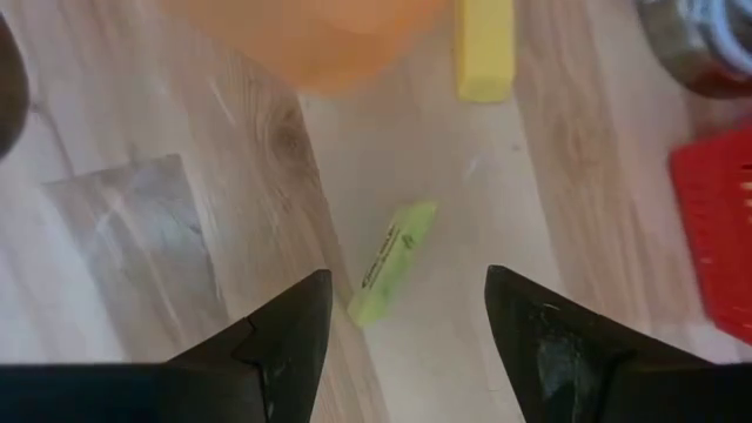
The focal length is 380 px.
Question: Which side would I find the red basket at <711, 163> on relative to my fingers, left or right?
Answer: Right.

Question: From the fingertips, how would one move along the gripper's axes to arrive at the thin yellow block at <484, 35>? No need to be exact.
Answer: 30 mm to the right, 71 mm up and 64 mm forward.

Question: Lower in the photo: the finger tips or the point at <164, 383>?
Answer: The point at <164, 383>.

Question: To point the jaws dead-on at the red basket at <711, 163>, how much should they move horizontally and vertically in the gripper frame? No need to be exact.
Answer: 129 mm to the right and 22 mm up.

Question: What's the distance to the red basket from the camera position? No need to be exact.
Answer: Approx. 157 mm.

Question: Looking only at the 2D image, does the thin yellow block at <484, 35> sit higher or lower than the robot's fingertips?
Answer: Higher.

